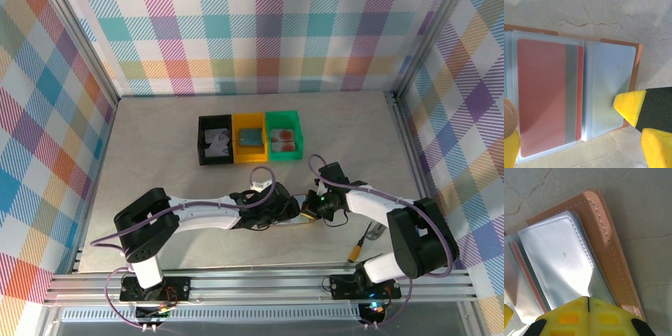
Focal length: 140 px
Euclidean distance to the red credit card at <544, 95> from fingertips - 3.9 cm
